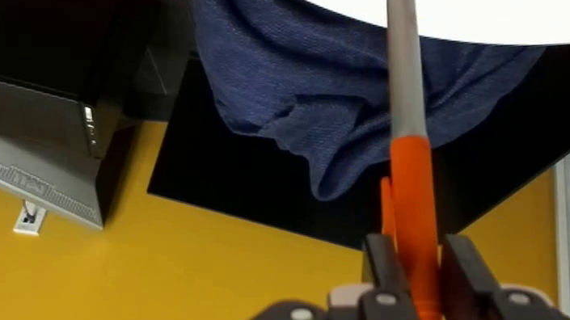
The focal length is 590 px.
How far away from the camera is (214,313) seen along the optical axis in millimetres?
1451

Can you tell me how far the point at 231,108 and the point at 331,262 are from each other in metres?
0.87

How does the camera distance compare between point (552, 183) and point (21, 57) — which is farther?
point (552, 183)

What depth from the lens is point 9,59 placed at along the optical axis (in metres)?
1.12

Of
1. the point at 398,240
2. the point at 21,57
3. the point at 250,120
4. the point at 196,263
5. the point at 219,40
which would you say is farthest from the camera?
the point at 196,263

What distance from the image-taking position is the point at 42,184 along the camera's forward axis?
141.3 centimetres

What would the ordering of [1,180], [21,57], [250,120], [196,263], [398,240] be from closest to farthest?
1. [398,240]
2. [250,120]
3. [21,57]
4. [1,180]
5. [196,263]

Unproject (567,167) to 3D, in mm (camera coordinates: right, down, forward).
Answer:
(642, 18, 1325)

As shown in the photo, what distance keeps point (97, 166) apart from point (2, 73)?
44.8 centimetres

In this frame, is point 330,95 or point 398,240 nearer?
point 398,240

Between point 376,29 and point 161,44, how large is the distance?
1089 mm

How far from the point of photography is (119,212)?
5.205ft

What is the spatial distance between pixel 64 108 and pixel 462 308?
1.10 meters

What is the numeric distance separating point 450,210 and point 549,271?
0.34m

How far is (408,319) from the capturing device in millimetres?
116

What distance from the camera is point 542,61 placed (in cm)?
102.3

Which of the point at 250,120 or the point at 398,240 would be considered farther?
the point at 250,120

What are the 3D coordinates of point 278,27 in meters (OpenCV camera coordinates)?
(-0.005, -0.121, 0.557)

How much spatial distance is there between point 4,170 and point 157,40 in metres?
0.48

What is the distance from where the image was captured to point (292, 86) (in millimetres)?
606

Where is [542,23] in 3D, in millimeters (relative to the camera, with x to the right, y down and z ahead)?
(188, -99, 436)

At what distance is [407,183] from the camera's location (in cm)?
17.9

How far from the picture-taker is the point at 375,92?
0.63m
